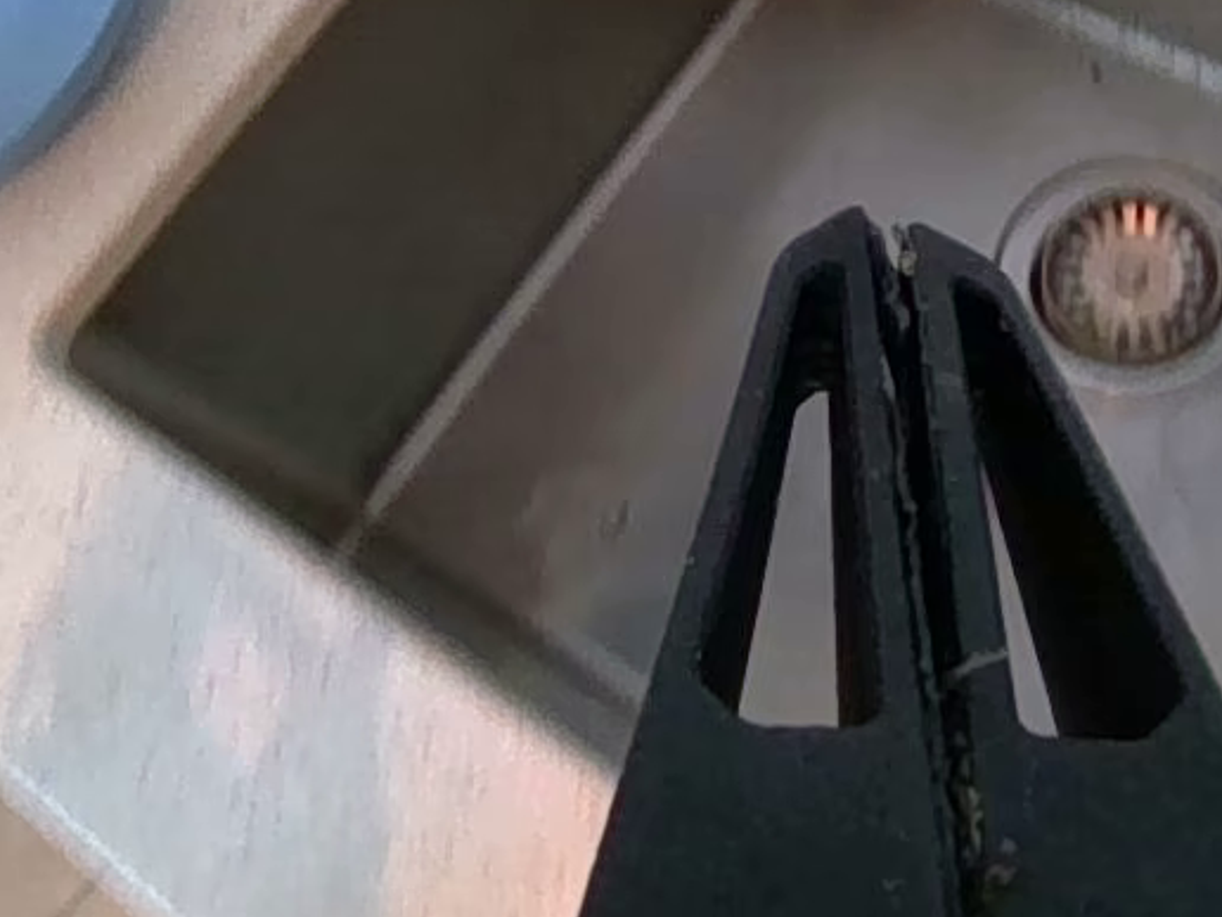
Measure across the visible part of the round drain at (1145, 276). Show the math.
Real size ≈ 11.0 cm
Endpoints: (1080, 167), (1202, 370)
Size in the image = √((1202 - 1080)² + (370 - 167)²) = 237 px
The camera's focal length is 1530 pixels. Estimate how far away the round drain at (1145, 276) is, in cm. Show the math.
Depth = focal length · real size / size in the image = 1530 · 11.0 / 237 = 71.0 cm
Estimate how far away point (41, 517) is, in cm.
48.6
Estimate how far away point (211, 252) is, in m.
0.57
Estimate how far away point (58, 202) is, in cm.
54.1
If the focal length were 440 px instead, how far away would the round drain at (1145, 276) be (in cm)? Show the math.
Depth = focal length · real size / size in the image = 440 · 11.0 / 237 = 20.4 cm
